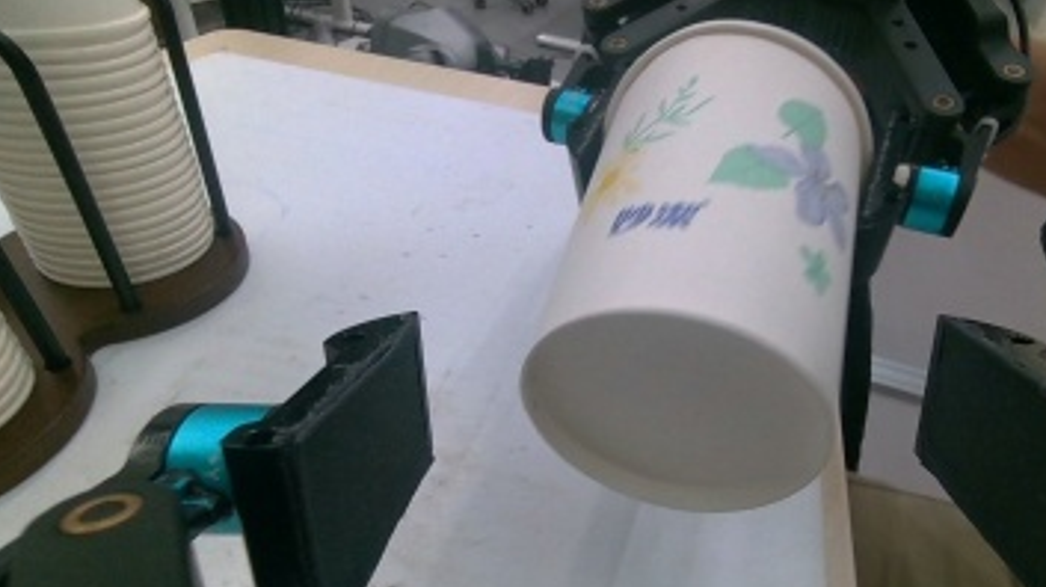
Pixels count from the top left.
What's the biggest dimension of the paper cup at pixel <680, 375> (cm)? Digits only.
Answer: 10.3
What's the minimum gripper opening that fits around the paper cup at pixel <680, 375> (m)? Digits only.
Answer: 0.051
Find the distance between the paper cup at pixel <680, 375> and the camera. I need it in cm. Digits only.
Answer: 10.5
